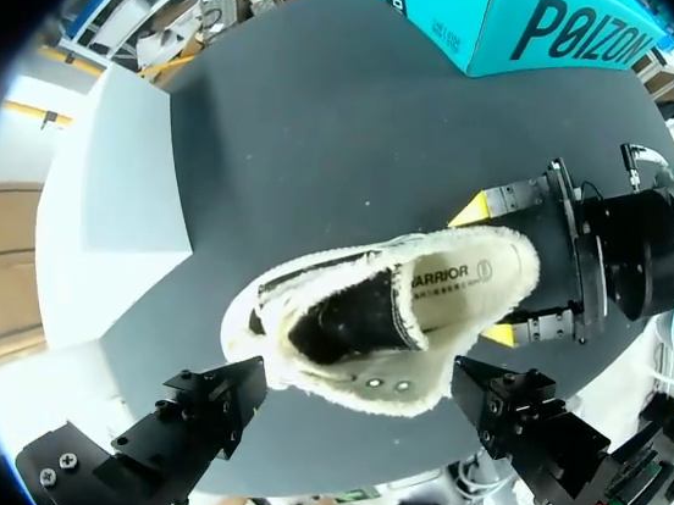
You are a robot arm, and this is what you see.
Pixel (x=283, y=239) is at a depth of 241 millimeters.
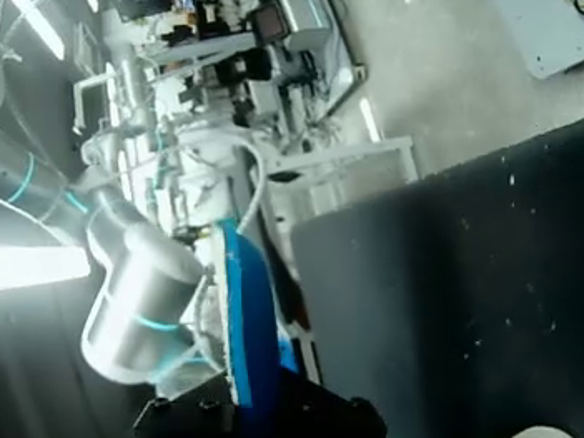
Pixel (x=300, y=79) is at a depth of 2145 millimeters.
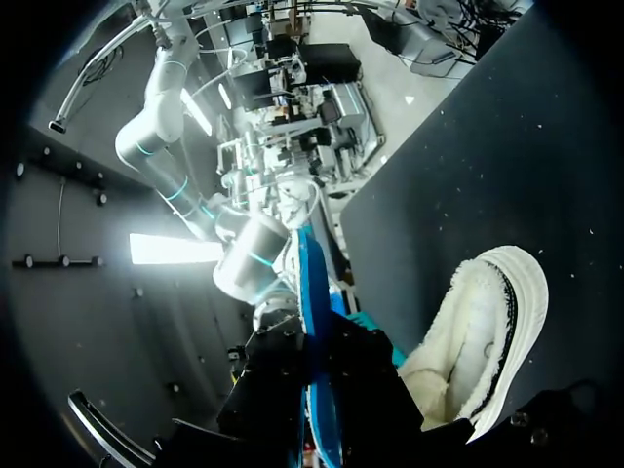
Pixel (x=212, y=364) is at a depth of 2987 millimeters.
